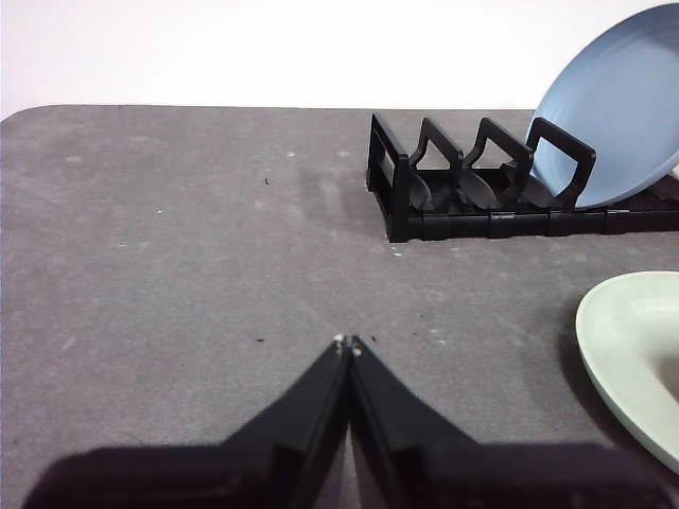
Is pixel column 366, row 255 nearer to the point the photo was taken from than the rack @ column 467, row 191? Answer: Yes.
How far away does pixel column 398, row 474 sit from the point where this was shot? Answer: 7.0 centimetres.
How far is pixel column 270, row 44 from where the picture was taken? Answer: 69.2 centimetres.
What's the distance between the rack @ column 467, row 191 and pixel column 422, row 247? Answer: 9.5 centimetres.
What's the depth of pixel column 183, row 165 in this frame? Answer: 52.8 centimetres.
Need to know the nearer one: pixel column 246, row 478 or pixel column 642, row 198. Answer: Pixel column 246, row 478.
